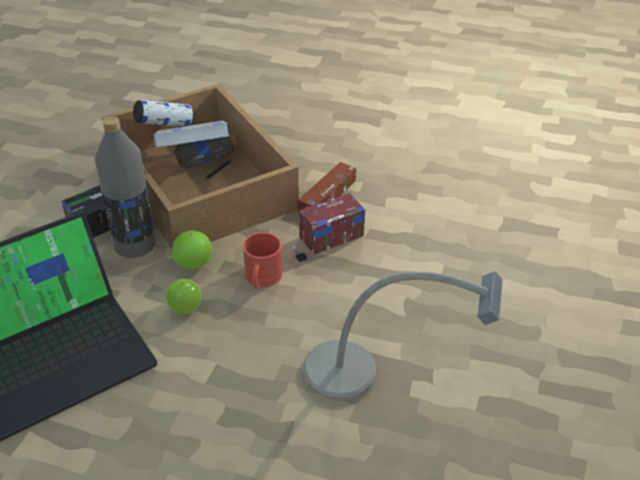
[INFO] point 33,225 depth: 171 centimeters
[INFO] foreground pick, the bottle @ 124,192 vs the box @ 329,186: the bottle
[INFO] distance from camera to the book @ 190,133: 165 centimeters
